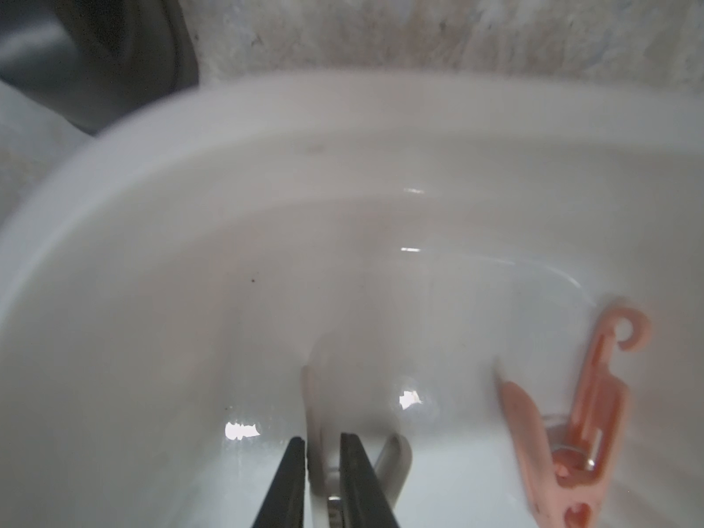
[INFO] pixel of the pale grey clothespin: column 311, row 401
